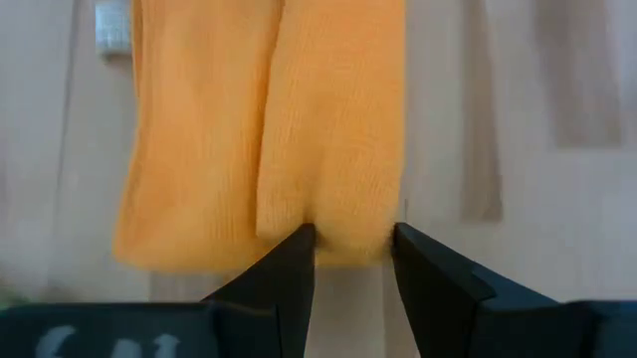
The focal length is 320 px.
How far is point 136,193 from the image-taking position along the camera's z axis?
11.6cm

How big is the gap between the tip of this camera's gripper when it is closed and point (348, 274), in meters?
0.021

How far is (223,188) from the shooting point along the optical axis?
0.112 m

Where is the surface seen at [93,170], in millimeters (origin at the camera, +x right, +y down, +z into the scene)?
(-99, -5, 138)

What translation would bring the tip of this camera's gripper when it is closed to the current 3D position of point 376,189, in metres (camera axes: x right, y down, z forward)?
(0.007, -0.017, -0.007)

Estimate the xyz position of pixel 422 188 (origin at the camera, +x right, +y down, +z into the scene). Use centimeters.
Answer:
(3.9, 0.2, 12.4)

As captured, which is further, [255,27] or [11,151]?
[11,151]

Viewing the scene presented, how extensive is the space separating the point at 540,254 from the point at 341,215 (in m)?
0.078

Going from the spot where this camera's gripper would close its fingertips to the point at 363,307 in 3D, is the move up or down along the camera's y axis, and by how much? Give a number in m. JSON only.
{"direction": "down", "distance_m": 0.028}

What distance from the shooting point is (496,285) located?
0.206 feet

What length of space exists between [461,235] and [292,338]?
0.262 ft

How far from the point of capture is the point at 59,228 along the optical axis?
136 millimetres

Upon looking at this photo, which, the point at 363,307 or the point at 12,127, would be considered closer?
the point at 363,307

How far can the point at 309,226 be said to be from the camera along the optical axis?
0.103m

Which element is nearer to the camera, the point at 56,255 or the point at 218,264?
the point at 218,264

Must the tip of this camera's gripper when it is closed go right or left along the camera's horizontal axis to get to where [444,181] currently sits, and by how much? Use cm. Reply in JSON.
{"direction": "right", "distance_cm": 3.7}

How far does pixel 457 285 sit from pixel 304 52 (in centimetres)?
8.4

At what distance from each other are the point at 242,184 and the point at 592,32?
0.488 ft

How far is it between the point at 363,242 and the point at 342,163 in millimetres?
26

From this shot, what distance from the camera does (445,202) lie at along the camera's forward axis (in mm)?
123

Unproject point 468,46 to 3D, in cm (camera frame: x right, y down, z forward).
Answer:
(6.0, -5.5, 13.0)

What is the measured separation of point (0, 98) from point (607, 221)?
0.258 m

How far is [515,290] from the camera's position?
6.1 centimetres

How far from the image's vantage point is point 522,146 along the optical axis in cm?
12.3

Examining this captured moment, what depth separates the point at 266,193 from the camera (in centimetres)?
10.7
